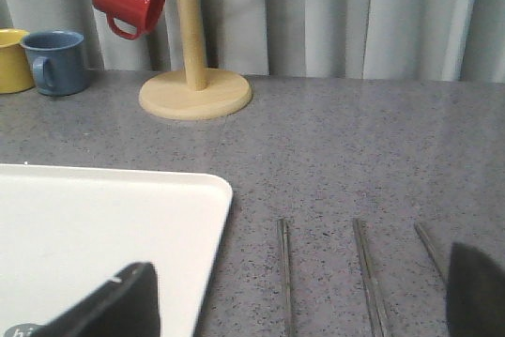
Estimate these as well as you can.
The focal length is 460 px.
Q1. Robot, how far are your fingertips from the tray at (76, 223), in inches? Return JSON.
A1. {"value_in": 13.6}

